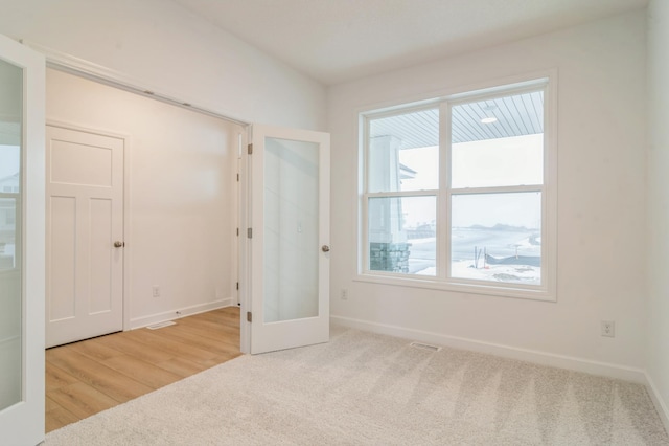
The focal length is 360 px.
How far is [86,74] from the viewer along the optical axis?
2.14m

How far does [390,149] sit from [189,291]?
3046 millimetres

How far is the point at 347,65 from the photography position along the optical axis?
3.61 m

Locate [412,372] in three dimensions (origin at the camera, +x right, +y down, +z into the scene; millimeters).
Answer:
(605, 1157, 2760)

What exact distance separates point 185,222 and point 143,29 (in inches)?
99.9

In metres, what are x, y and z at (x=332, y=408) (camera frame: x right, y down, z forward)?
(-0.01, 1.15, 2.20)

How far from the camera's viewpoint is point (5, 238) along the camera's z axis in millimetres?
1785

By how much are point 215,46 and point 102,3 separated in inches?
33.6

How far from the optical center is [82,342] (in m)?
3.44

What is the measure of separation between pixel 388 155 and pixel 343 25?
57.3 inches

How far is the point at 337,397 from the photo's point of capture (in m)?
2.34

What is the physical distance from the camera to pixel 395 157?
3.87 metres

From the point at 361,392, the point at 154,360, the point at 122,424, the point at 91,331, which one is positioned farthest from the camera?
the point at 91,331

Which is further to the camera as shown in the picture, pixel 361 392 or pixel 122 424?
pixel 361 392

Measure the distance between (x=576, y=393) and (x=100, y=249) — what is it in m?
4.38

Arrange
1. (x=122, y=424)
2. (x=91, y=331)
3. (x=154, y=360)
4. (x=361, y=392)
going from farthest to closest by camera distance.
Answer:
1. (x=91, y=331)
2. (x=154, y=360)
3. (x=361, y=392)
4. (x=122, y=424)

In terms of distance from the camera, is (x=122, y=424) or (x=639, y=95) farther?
(x=639, y=95)

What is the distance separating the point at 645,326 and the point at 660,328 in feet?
1.46

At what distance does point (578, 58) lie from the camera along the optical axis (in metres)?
2.82

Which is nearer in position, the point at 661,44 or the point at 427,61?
the point at 661,44

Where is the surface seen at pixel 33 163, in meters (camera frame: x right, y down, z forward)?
(-1.54, -0.30, 1.81)

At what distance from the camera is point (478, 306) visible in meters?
3.25

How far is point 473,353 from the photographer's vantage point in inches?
125
